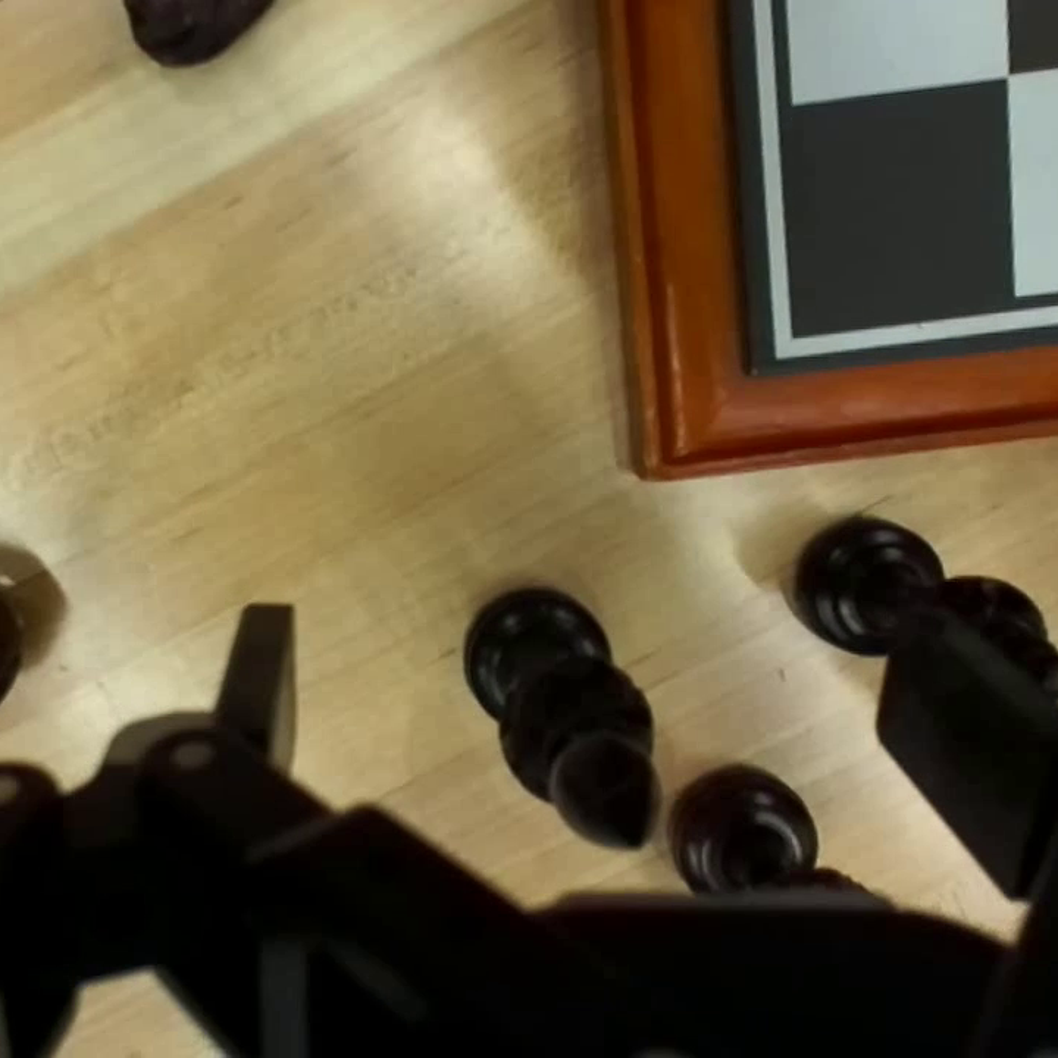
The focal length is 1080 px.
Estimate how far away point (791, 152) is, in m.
0.199
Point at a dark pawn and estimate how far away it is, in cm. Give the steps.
Location: (551, 688)
Opposite edges: (507, 760), (632, 683)
Span in pixels = sqrt((632 - 507)**2 + (760 - 683)**2) = 147 px
Real span ~ 2.5 cm
Distance = focal length * real span / span in pixels = 1080 * 2.5 / 147 = 18.4 cm
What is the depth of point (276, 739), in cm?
12.8
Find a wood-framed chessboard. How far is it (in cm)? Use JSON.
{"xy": [976, 200], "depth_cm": 20.1}
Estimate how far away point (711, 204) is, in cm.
20.3
